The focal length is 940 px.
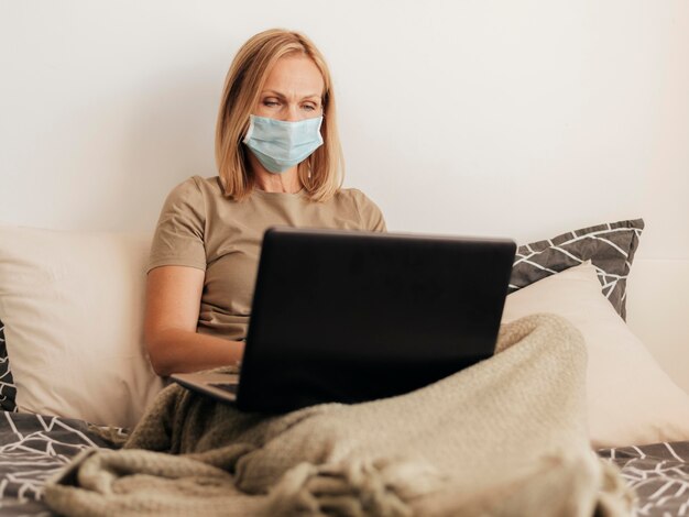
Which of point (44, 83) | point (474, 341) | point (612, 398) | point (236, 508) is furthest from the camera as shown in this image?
point (44, 83)

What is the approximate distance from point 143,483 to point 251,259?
2.54 feet

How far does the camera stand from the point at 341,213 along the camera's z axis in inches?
79.0

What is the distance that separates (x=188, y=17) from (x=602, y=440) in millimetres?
1229

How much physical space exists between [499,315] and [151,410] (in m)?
0.54

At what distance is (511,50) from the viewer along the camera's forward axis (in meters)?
2.20

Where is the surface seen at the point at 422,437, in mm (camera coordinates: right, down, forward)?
(92, 212, 1118)

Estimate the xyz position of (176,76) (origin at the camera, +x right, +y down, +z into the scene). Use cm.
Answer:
(-37, -40, 208)

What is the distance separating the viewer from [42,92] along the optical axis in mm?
2027

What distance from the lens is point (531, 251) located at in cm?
207

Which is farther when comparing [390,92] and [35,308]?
[390,92]

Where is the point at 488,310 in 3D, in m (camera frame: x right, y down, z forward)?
(0.19, 0.07, 1.24)

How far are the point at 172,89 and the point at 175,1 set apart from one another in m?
0.19

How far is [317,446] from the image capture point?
1074mm

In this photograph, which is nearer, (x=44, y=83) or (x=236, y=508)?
(x=236, y=508)

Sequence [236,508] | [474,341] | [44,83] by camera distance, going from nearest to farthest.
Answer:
[236,508], [474,341], [44,83]

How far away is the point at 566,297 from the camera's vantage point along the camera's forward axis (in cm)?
192

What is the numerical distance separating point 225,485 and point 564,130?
1400mm

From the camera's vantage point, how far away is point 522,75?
7.25 feet

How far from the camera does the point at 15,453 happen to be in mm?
1488

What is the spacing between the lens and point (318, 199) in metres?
1.99

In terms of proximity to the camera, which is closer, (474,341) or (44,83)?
(474,341)

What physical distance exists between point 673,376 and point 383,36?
3.52 feet
